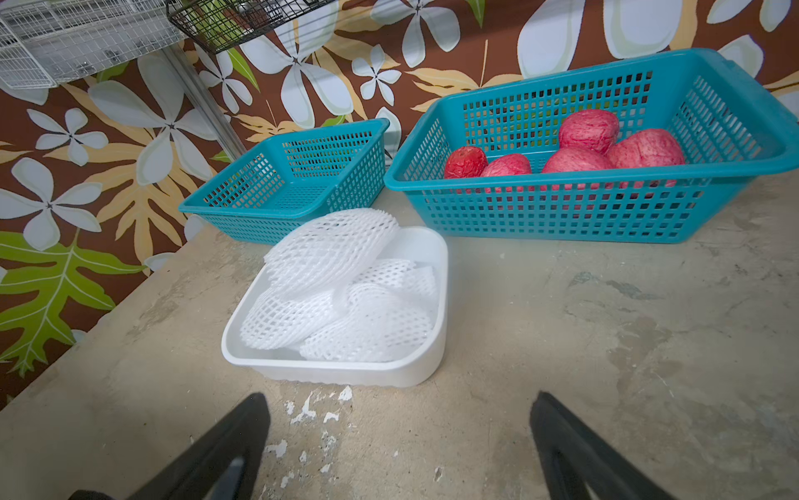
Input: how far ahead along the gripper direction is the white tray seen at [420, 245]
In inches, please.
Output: 9.4 inches
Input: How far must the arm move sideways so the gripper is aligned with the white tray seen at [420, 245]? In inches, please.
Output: right: 1.0 inches
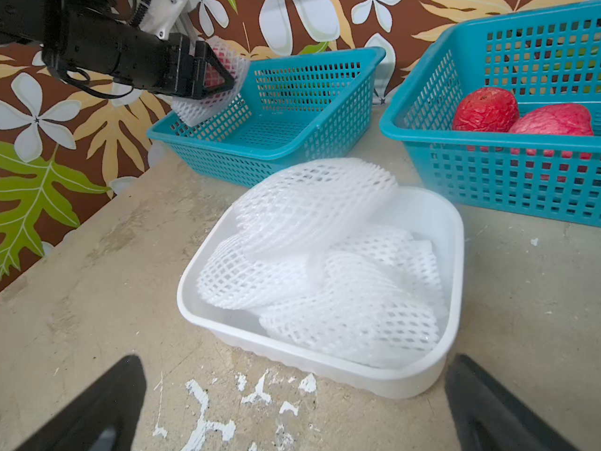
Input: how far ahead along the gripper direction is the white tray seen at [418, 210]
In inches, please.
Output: 7.6 inches
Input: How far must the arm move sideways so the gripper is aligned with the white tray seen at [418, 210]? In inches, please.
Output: right: 4.5 inches
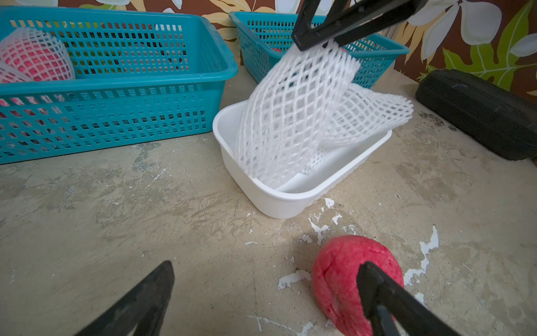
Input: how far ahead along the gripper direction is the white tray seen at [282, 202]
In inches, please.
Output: 3.5 inches
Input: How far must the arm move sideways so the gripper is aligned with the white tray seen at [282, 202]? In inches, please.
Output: right: 0.6 inches
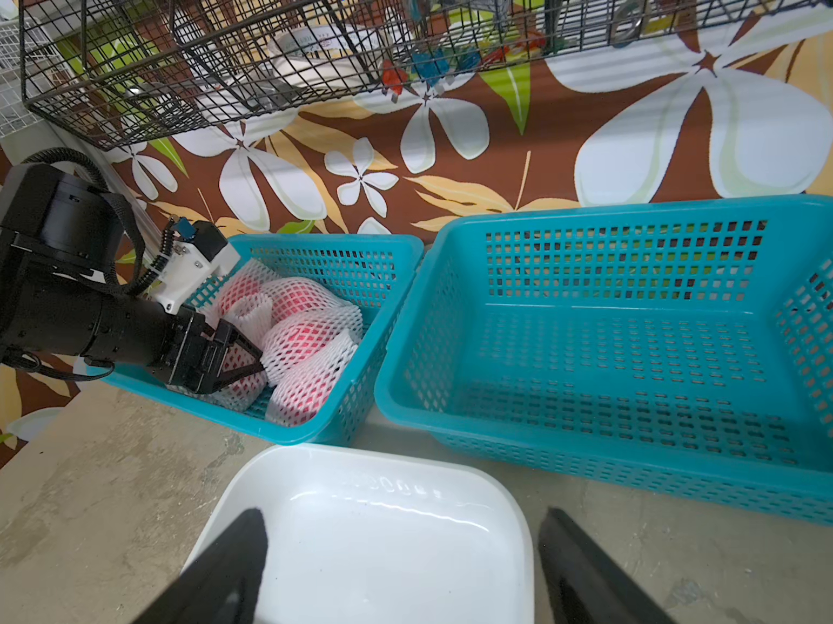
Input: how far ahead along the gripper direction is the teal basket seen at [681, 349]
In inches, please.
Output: 9.8 inches
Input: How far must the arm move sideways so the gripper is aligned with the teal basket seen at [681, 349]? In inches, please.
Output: right: 10.7 inches
